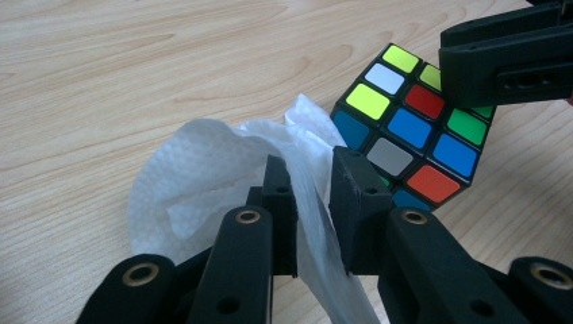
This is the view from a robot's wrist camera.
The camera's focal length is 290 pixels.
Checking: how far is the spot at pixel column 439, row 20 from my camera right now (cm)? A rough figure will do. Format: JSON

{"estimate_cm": 27}

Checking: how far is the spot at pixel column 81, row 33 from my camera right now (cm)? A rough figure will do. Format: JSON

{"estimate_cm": 19}

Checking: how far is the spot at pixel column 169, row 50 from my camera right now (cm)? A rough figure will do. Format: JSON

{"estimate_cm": 19}

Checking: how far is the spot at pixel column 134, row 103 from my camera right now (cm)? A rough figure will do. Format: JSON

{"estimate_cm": 16}

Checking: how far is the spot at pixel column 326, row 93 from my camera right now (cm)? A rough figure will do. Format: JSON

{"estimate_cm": 19}

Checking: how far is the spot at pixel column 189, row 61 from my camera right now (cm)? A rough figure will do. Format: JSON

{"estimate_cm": 19}

